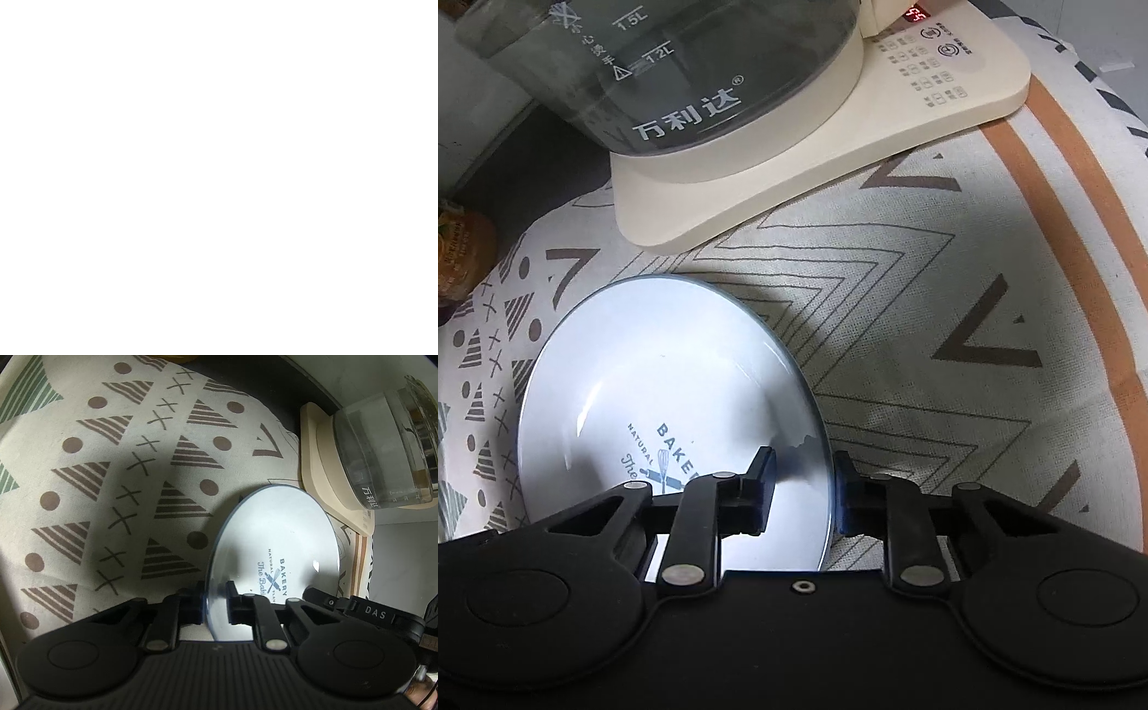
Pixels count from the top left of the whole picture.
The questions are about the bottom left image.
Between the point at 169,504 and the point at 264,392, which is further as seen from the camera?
the point at 264,392

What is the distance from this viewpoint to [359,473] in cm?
17.5

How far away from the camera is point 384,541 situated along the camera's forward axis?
0.713m

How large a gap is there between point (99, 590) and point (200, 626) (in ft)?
0.273

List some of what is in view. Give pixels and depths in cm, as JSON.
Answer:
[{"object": "pale blue-white plate", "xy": [274, 530], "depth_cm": 18.4}, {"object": "patterned tablecloth", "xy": [109, 478], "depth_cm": 12.9}, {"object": "kettle", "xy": [383, 458], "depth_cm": 14.3}]

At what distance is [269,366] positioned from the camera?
18.7 cm

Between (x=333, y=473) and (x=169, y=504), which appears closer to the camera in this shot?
(x=169, y=504)

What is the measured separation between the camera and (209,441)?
0.167 meters

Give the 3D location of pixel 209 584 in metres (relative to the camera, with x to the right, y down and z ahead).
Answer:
(-0.005, 0.032, 0.131)

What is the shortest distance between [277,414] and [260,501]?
13.2 cm

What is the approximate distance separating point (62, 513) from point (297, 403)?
29.6cm

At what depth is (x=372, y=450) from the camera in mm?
151

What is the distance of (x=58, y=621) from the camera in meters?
0.104

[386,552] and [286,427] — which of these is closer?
[286,427]

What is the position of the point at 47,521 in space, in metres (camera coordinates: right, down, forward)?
(-0.118, -0.010, 0.106)

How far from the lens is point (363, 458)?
0.163 m

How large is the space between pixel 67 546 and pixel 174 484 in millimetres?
93

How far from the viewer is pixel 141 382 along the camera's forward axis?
137 millimetres
